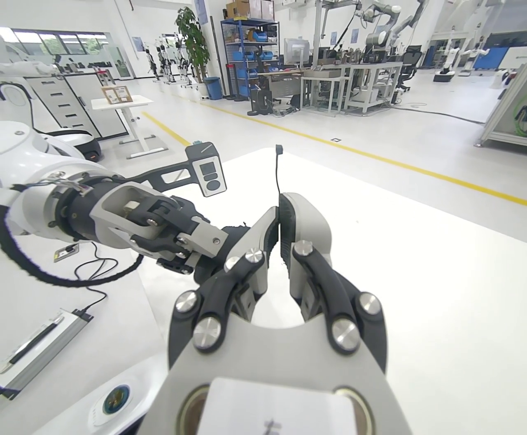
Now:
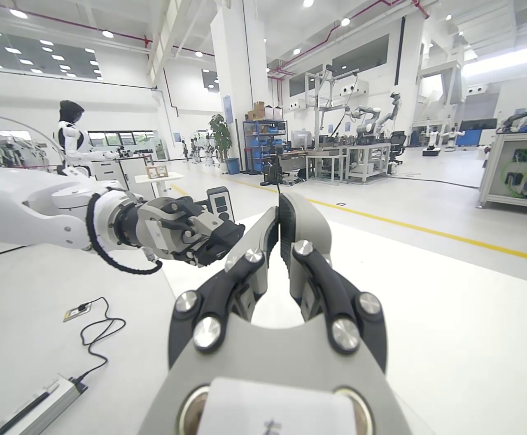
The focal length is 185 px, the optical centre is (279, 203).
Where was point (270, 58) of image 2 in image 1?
out of view
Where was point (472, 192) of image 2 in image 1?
[475, 128]
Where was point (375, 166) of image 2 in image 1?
[379, 93]
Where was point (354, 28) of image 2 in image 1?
out of view
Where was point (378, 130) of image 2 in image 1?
[391, 43]
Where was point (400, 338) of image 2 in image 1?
[394, 319]
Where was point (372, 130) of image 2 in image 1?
[385, 42]
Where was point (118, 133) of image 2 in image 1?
[58, 35]
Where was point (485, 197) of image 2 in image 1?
[488, 134]
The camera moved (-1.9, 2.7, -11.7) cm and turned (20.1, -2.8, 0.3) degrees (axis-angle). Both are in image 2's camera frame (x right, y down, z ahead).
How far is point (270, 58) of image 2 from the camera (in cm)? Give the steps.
Match in image 1: out of view, so can't triangulate
Depth by eye: about 618.6 cm
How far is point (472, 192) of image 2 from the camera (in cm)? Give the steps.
Match in image 1: (475, 128)
Lens distortion: small
Corrected for the turn = (475, 128) rotated by (-20.1, 2.8, -0.3) degrees = (479, 194)
Parallax in x = 479 - 472 = 7 px, too small to triangulate
Depth by eye: about 291.4 cm
